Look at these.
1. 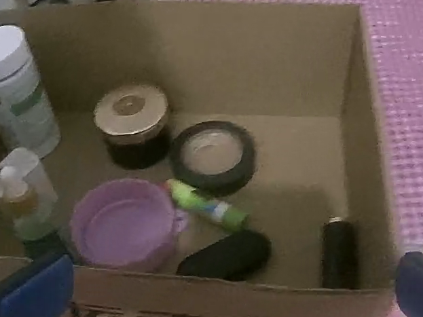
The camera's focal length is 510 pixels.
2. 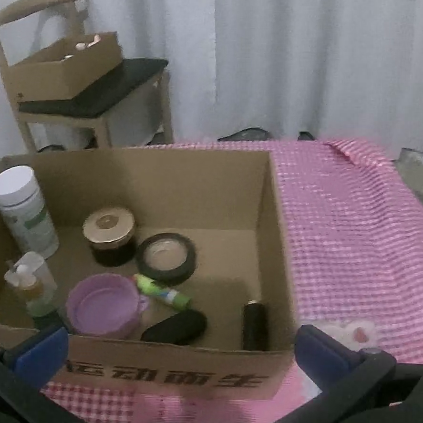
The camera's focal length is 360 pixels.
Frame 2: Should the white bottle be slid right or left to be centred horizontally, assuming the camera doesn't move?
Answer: right
